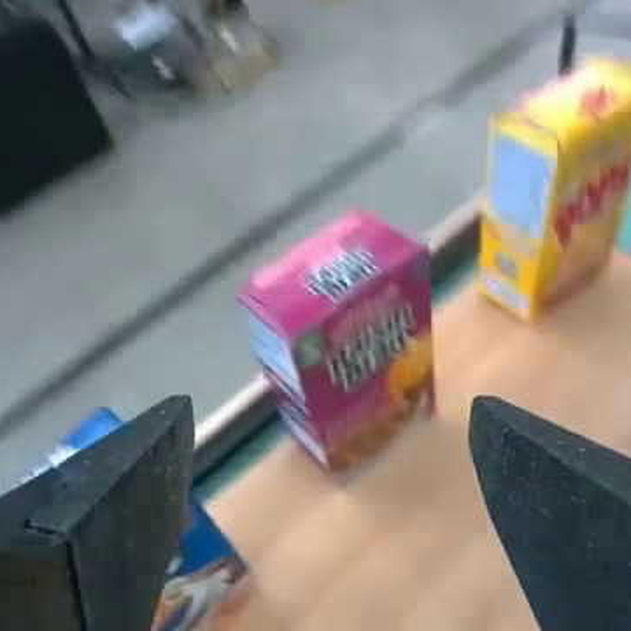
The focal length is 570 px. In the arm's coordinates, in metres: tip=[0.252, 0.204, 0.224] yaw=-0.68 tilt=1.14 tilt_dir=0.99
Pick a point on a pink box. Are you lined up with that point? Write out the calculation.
Pink box: pixel (347, 342)
Where the gripper would land, going straight down: below the picture
Error right in the picture ≈ -0.001 m
Error up in the picture ≈ 0.092 m
Picture right, in the arm's axes = (cos(yaw), sin(yaw)) = (cos(-0.68), sin(-0.68)) = (0.778, -0.629)
Picture up, in the arm's axes = (-sin(yaw), cos(yaw)) = (0.629, 0.778)
Move = error right · picture right + error up · picture up = -0.001 · (0.778, -0.629) + 0.092 · (0.629, 0.778) = (0.057, 0.072) m
Target = tip + move = (0.252, 0.204) + (0.057, 0.072) = (0.309, 0.276) m
Distance to move = √(0.057² + 0.072²) = 0.092 m
Lined up (within 0.02 m)? 0.092 ≥ 0.02, so no
